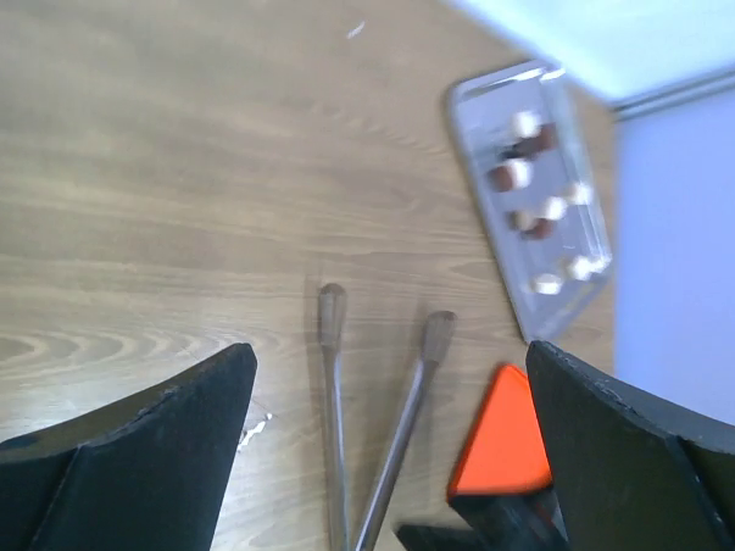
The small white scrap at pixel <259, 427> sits 28.0 cm from the gripper's fingertips.
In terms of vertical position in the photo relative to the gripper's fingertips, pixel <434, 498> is further down.
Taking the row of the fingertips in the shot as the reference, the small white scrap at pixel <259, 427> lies below it.
